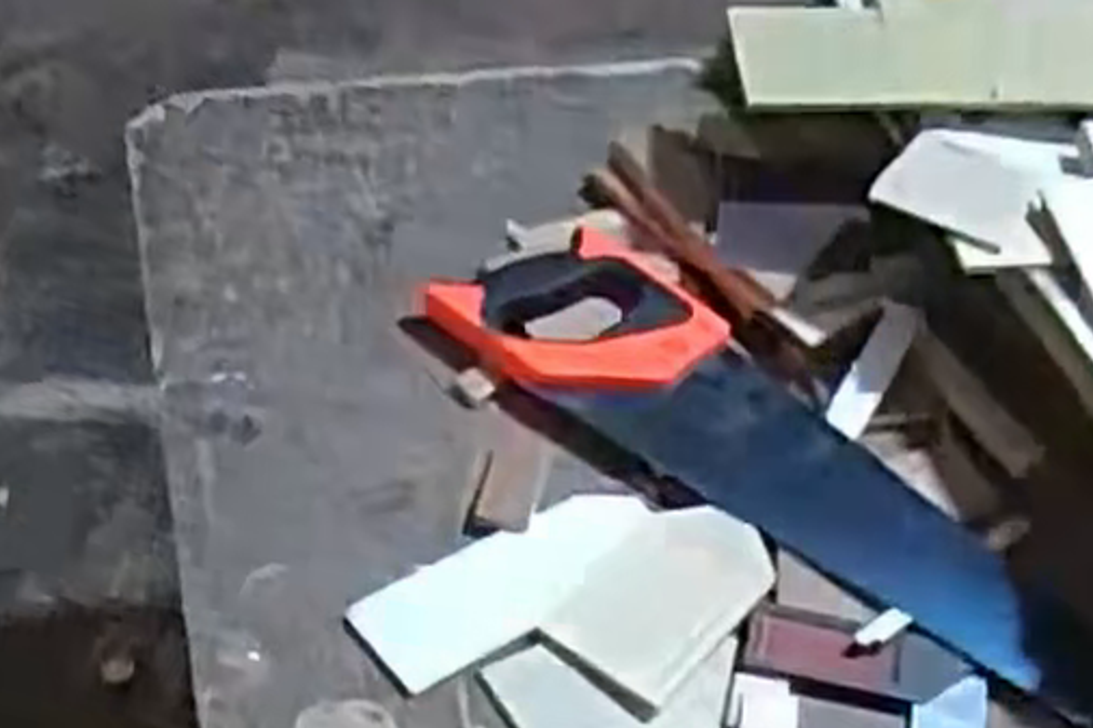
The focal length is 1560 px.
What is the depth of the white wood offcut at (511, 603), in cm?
82.2
